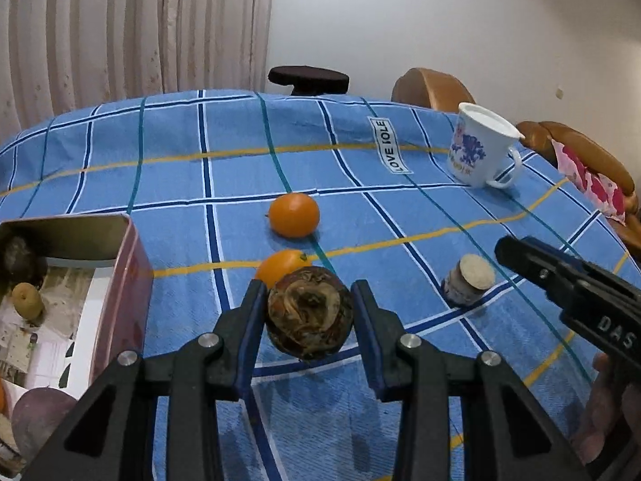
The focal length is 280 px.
the depth at the brown mottled round fruit @ (309, 311)?
About 10.5 cm
Teleop here, how wide is the orange @ (294, 215) so I can set the jaws?
About 4.0 cm
What is the distance between the camera and the orange @ (294, 215)?
About 20.7 cm
